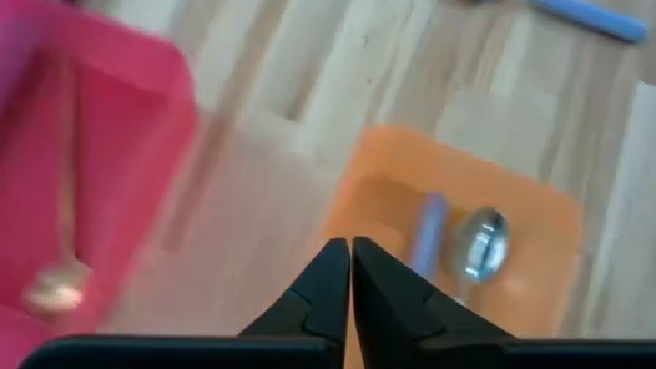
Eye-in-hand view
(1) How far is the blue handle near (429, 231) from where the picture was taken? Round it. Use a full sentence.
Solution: Judging by eye, the blue handle near (429, 231) is 26cm from the camera.
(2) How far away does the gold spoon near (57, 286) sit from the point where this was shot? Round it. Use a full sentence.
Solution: The gold spoon near (57, 286) sits 22cm from the camera.
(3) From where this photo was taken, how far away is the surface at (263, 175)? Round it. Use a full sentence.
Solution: Along the camera's viewing axis, the surface at (263, 175) is 27cm out.
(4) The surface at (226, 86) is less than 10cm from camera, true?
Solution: Nope
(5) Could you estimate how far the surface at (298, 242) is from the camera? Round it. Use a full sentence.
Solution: The depth of the surface at (298, 242) is 26cm.
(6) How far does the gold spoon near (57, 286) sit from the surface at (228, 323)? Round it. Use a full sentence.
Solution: As the crow flies, the surface at (228, 323) to the gold spoon near (57, 286) is 10cm.
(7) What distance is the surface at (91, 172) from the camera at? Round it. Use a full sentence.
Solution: Measured from the camera, the surface at (91, 172) is 26cm away.
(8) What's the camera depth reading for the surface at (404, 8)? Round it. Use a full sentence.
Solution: The range from the camera to the surface at (404, 8) is 30cm.
